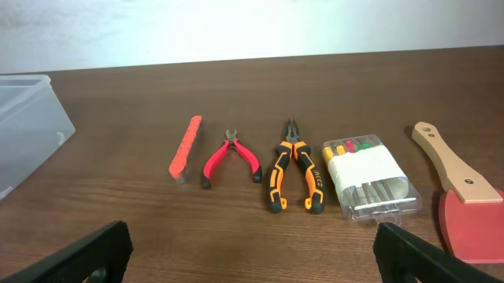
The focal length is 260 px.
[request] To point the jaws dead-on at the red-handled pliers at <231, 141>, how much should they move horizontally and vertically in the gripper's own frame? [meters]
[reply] left by 0.027 m, then down by 0.081 m
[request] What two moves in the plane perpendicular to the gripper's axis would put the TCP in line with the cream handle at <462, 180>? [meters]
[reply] right by 0.218 m, then down by 0.075 m
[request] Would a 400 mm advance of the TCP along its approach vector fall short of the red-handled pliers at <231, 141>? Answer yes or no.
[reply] no
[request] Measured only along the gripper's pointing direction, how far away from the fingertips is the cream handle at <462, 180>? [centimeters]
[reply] about 15.0 cm
